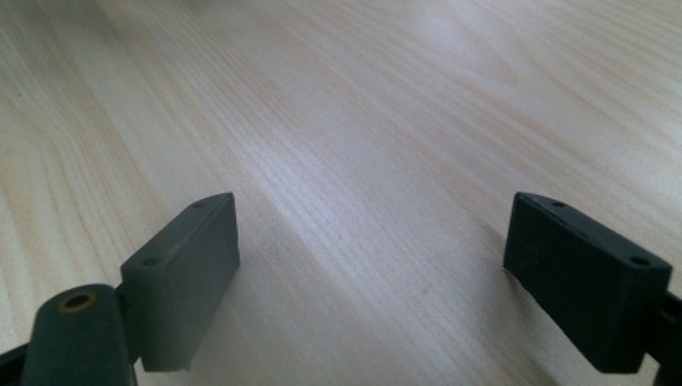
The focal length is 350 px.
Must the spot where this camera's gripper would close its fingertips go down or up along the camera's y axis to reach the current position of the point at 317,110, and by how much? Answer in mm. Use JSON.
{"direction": "up", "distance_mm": 37}

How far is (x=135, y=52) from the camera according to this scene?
14.7 cm

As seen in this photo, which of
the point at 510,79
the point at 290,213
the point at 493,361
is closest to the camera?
the point at 493,361

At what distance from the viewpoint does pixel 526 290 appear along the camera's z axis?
0.304ft

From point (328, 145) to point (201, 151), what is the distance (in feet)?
0.15

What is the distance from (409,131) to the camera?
0.13m

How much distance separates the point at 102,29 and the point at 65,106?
1.79 inches

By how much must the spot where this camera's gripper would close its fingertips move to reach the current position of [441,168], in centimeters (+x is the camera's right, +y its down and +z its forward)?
(2.5, -1.5, 0.6)

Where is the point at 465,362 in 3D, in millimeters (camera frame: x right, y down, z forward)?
(32, 44, 90)

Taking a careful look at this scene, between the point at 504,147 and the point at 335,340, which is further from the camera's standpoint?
the point at 504,147

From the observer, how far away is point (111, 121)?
130 mm

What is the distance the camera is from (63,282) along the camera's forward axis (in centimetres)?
10.1

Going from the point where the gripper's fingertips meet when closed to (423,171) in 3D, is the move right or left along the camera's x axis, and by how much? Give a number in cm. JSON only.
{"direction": "right", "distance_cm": 1.9}

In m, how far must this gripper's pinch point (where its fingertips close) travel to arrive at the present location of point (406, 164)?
0.02

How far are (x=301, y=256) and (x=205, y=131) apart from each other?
0.06m

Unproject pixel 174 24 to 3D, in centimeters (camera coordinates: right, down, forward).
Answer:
(-7.5, -7.5, 15.6)

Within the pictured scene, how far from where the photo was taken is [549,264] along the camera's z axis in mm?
74

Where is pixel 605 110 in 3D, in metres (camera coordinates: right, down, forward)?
(0.099, -0.031, 0.129)

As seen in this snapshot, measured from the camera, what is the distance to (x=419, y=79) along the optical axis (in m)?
0.14

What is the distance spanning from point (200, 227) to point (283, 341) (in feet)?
0.14

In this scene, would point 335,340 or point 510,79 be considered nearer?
point 335,340

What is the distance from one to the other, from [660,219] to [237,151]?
0.454 feet

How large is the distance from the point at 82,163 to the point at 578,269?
148mm

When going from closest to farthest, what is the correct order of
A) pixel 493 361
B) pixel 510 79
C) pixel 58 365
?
pixel 58 365 < pixel 493 361 < pixel 510 79

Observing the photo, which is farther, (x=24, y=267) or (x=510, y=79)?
(x=510, y=79)

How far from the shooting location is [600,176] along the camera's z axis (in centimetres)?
11.6

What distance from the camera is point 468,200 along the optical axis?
0.11 meters
